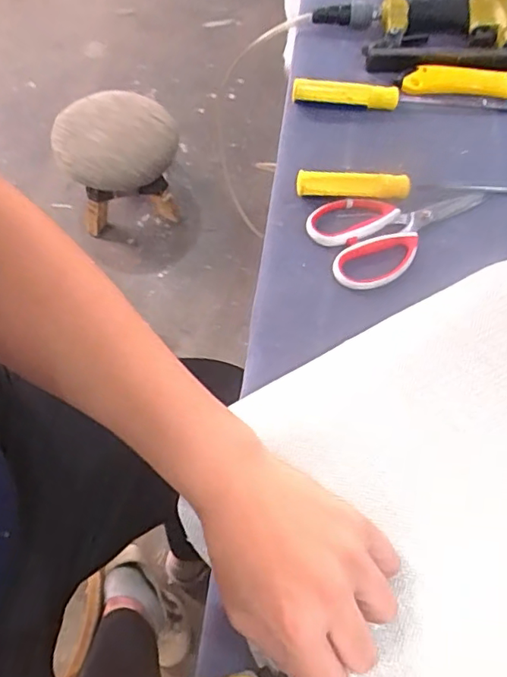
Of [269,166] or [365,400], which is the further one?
[269,166]

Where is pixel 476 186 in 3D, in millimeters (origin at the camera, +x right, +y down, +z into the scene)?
(236, -161, 583)

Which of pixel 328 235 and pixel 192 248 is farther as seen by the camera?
pixel 192 248

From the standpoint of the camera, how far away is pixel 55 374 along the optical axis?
1.186 feet

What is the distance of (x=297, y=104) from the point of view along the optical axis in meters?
0.62

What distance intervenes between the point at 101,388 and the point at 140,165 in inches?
44.65

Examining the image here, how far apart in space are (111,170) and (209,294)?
399 mm

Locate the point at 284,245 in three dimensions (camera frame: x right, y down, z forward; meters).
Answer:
(0.031, -0.094, 0.554)

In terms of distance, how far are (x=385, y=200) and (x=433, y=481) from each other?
30.6 cm

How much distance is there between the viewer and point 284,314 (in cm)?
51.6

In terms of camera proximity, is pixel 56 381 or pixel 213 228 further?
pixel 213 228

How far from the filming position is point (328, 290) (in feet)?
1.73

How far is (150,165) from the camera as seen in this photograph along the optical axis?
1374 mm

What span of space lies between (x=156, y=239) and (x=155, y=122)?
1.034ft

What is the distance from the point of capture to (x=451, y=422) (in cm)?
40.1

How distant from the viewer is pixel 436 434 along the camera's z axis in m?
0.40

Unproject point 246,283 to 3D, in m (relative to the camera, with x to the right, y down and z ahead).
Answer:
(-0.019, -0.147, 1.458)

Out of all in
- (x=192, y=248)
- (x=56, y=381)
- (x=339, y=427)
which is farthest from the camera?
(x=192, y=248)

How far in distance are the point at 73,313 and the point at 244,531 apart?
16.9 centimetres

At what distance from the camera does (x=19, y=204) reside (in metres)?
0.35

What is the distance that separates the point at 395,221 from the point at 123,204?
3.905ft

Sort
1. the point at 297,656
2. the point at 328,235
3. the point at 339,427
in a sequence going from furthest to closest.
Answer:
the point at 328,235 > the point at 339,427 > the point at 297,656

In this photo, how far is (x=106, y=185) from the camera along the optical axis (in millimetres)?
1354
